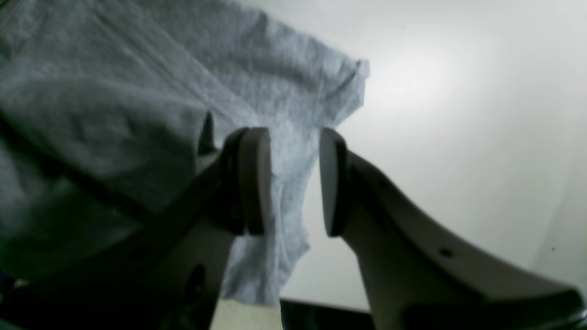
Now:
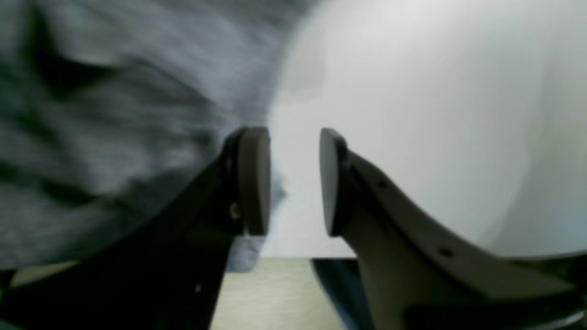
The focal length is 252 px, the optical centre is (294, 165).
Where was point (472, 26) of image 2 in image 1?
[445, 134]
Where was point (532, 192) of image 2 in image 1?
hidden
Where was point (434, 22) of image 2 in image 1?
[419, 128]
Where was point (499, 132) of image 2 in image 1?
[464, 211]
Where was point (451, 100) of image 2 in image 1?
[430, 183]
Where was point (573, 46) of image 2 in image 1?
[516, 154]
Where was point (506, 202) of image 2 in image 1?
hidden
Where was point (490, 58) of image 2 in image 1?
[458, 156]
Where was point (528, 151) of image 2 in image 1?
[486, 228]
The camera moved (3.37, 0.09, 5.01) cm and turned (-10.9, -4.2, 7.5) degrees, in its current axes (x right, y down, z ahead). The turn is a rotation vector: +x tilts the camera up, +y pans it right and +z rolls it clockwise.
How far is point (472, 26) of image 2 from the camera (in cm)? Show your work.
Same point in image 1: (445, 134)
Lens distortion: small
Corrected for the turn = (445, 134) rotated by (10.9, 4.2, -7.5) degrees = (471, 57)
Shift in y = 57 − 26 = 31 px
Pixels from centre = 57 − 165 = -108 px
Depth = (focal length × move down − pixels from centre × move ahead) ÷ shift = (252 × 0.09 − (-108) × 5.01) ÷ 31 = (22.68 − (-541.08)) ÷ 31 = 563.76 ÷ 31 = 18.2 cm
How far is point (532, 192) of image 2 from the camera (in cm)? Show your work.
Same point in image 1: hidden, so can't triangulate
Estimated depth ≈ 23.1 cm
